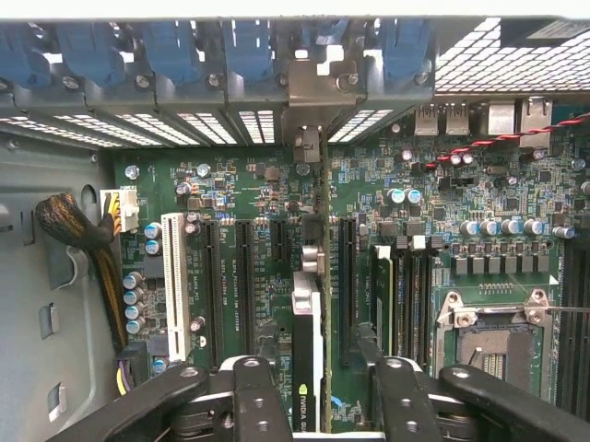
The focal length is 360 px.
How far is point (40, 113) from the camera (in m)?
0.11
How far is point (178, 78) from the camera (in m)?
0.10
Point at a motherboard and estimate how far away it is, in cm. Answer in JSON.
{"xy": [443, 252], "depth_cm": 22.4}
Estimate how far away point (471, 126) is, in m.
0.21
